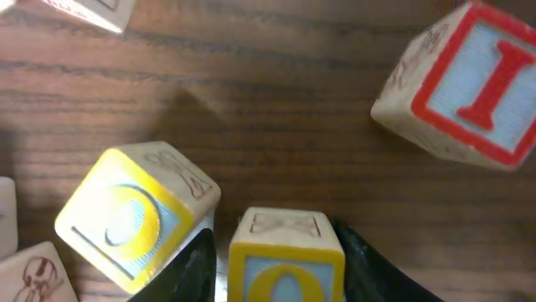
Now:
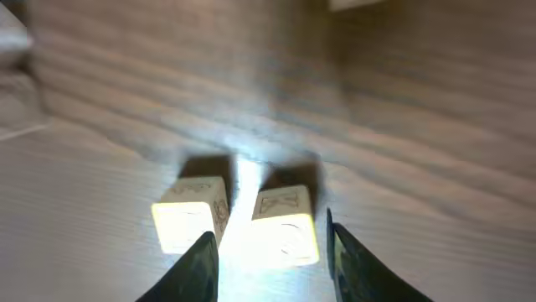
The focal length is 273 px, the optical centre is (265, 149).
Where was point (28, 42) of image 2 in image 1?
out of view
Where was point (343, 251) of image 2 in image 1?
on the gripper
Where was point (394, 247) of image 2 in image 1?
out of view
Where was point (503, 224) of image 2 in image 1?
out of view
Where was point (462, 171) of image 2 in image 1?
out of view
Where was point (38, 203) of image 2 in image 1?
out of view
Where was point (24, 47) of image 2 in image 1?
out of view
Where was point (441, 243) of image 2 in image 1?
out of view
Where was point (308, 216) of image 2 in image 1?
moved
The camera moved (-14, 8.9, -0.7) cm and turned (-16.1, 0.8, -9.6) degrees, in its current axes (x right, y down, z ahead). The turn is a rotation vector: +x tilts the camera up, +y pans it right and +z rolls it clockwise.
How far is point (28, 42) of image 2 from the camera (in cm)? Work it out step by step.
In image 1: out of view, so can't triangulate
Depth by eye ≈ 14.6 cm
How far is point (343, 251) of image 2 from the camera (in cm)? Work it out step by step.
In image 1: it moves with the camera, so can't triangulate
Depth by eye ≈ 7.5 cm
